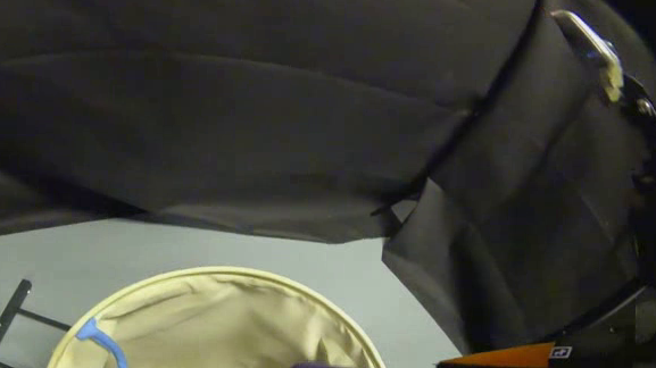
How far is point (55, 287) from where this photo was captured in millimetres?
641

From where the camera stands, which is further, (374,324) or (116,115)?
(374,324)

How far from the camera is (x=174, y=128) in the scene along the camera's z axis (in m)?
0.657

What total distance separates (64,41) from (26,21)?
0.081 metres

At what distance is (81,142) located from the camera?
578 mm

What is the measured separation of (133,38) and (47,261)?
664mm

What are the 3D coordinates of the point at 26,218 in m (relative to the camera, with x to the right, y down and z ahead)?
(-0.727, 0.057, 0.669)

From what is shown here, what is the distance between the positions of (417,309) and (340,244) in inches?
12.78

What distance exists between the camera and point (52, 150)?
1.825ft

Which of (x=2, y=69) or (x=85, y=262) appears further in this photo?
(x=85, y=262)

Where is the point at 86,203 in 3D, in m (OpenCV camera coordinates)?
(-0.578, 0.031, 0.747)

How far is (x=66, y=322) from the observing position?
23.31 inches

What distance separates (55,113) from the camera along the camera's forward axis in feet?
1.664

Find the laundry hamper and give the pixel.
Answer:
(213, 316)

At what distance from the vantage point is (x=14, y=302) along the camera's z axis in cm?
55.8

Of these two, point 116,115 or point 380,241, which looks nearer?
point 116,115

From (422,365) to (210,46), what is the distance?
39.03 inches

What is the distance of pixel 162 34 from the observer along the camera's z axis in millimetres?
503
